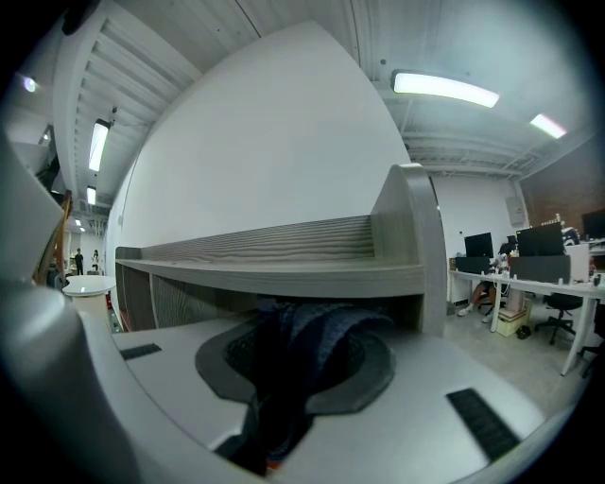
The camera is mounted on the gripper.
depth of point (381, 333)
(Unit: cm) 6.1 cm.
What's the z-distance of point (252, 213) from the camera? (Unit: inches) 9.8 in.
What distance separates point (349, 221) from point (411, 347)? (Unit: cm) 14.3 cm.
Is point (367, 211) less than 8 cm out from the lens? Nope.
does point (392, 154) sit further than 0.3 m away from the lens Nope.
